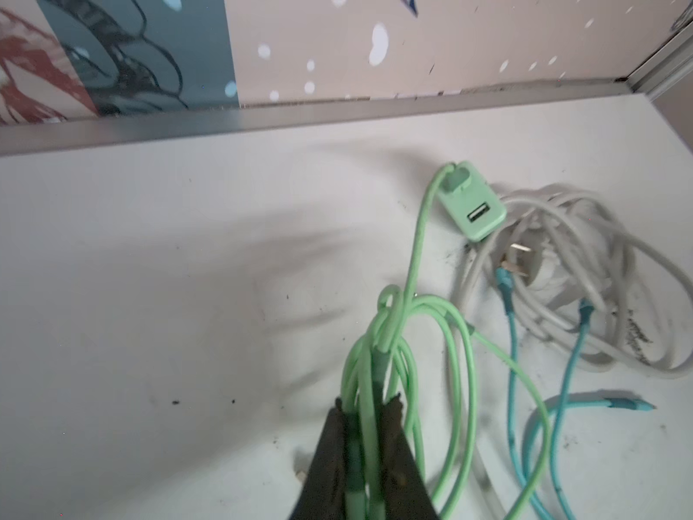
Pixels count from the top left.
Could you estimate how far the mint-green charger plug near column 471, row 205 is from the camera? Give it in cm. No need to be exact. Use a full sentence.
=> Along the camera's viewing axis, the mint-green charger plug near column 471, row 205 is 19 cm out.
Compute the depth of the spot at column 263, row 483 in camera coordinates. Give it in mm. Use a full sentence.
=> The estimated depth of the spot at column 263, row 483 from the camera is 133 mm.
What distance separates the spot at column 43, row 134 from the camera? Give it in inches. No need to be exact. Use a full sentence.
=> The range from the camera to the spot at column 43, row 134 is 7 in.
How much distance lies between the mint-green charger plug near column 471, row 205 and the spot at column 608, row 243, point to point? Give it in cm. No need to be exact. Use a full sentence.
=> The mint-green charger plug near column 471, row 205 and the spot at column 608, row 243 are 17 cm apart.
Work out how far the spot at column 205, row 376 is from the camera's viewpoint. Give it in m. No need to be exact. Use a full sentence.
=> Looking through the camera, the spot at column 205, row 376 is about 0.14 m away.
